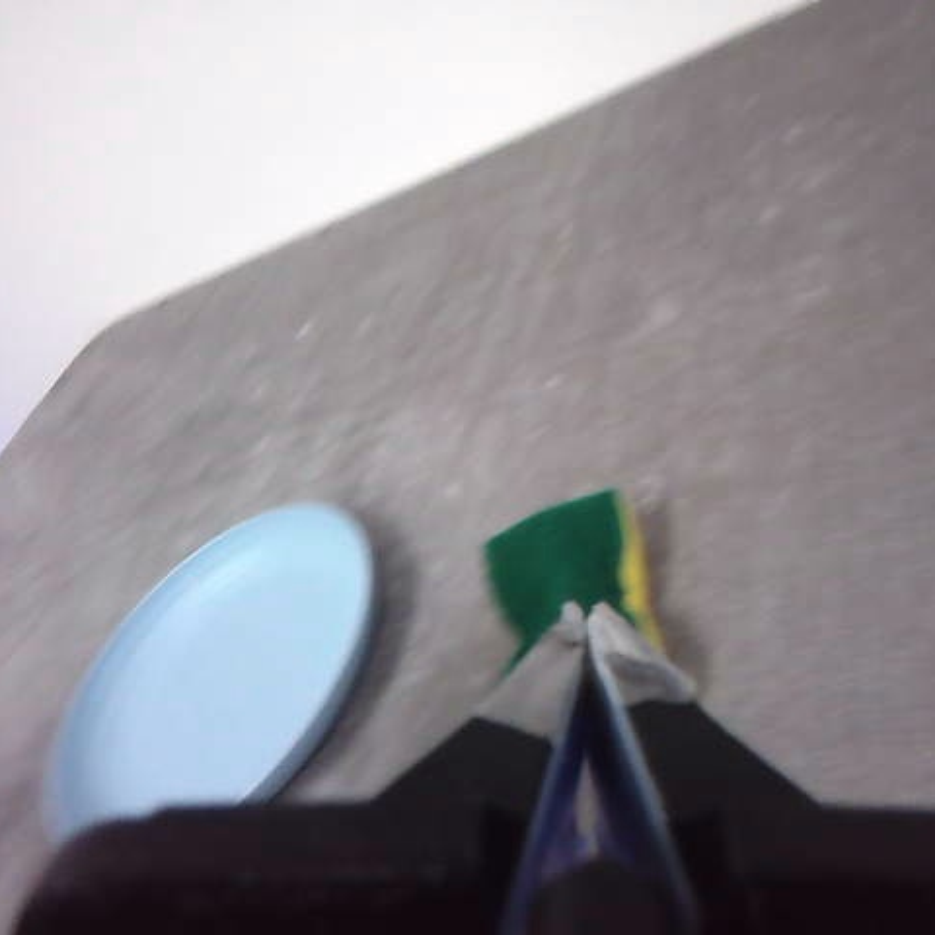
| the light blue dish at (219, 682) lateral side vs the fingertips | Left. |
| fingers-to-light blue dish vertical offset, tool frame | Down 19.9 cm. |
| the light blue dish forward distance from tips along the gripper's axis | 27.2 cm. |
